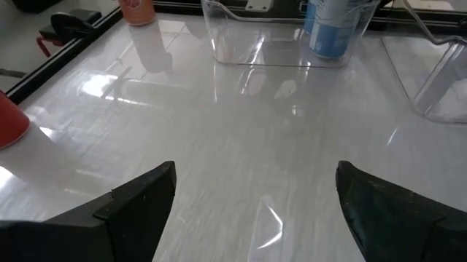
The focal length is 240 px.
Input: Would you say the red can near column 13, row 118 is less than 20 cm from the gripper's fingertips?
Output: no
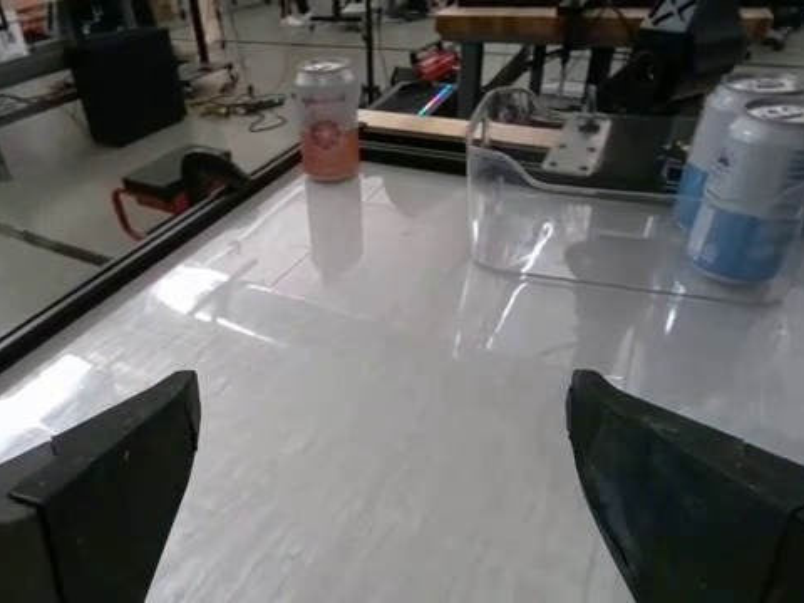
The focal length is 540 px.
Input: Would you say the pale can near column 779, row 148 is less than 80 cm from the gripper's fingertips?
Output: yes
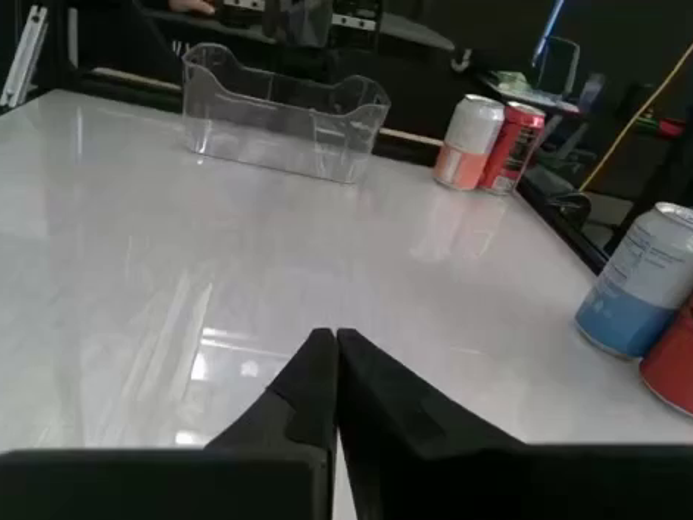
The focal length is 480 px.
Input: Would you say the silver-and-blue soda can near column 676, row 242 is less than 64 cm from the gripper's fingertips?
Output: yes
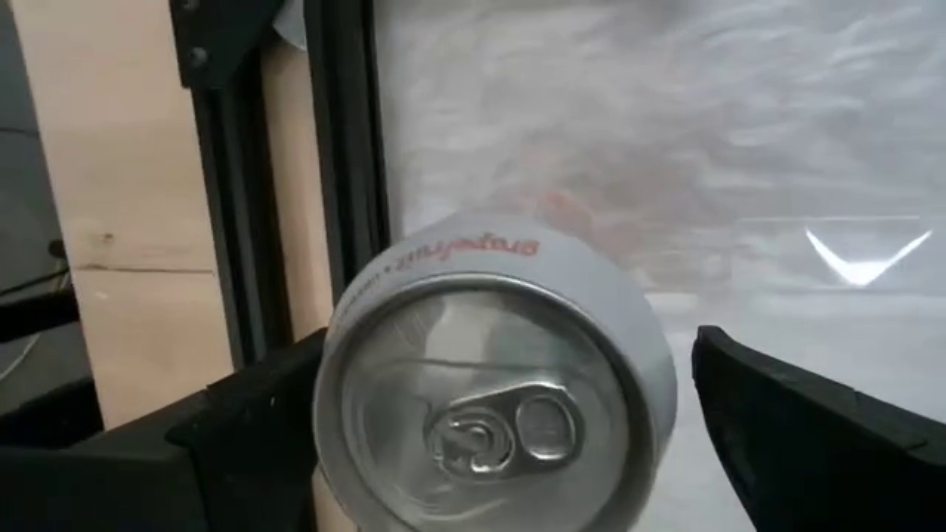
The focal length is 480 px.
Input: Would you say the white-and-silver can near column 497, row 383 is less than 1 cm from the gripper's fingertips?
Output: no
